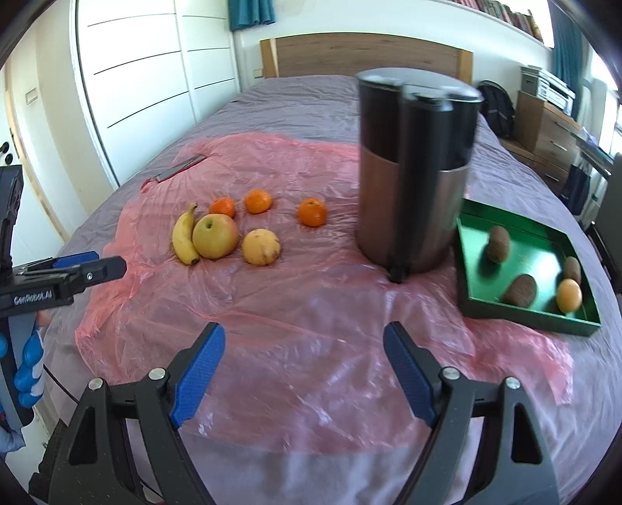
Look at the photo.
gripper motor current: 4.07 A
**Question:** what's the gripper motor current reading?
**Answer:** the gripper motor current is 4.07 A.

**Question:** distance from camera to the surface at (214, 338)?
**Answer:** Approx. 4.0 inches

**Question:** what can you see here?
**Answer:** bed, pink plastic sheet, fruit, tall dark appliance, green tray, knife-like object, printer, backpack, books, curtains, gripper jaws

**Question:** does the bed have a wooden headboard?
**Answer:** yes, there's a wooden headboard at the far end of the bed.

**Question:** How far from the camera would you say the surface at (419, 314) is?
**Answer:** Approx. 8.9 inches

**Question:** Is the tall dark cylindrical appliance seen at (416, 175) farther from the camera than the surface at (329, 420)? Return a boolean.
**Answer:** False

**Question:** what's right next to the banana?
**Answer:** a yellowish apple is right next to the banana.

